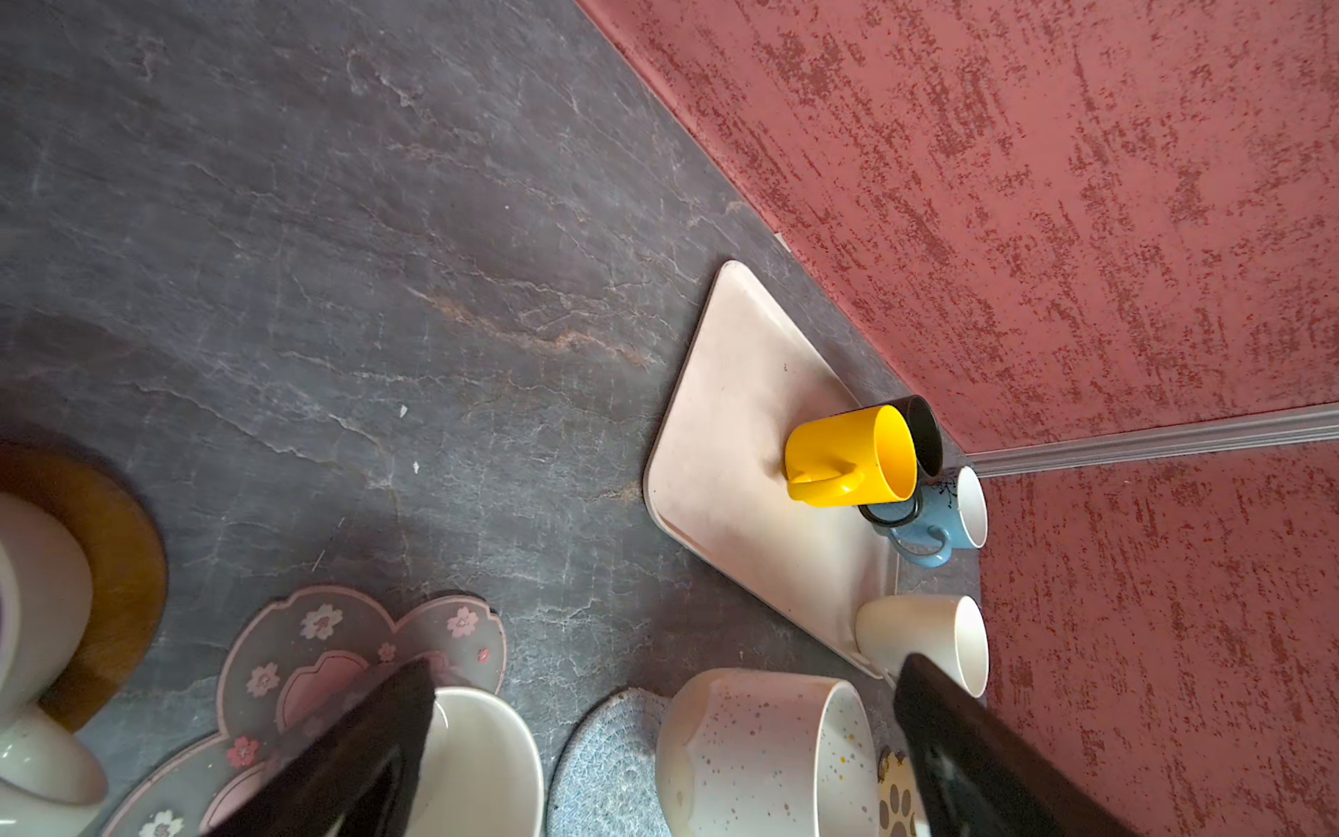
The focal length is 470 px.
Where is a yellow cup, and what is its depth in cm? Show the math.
Location: (853, 451)
Edges: (785, 465), (914, 451)
Apparent size = √((914 - 785)² + (465 - 451)²) = 130 px
Physical size ≈ 12.2 cm
Distance from the camera = focal length · physical size / apparent size = 470 · 12.2 / 130 = 44.1 cm
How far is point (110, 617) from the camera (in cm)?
16.8
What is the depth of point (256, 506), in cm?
20.9
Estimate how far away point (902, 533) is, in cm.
53.5
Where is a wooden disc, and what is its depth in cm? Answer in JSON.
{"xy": [127, 527], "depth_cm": 17.4}
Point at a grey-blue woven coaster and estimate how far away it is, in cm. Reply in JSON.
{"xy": [602, 794], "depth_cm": 28.1}
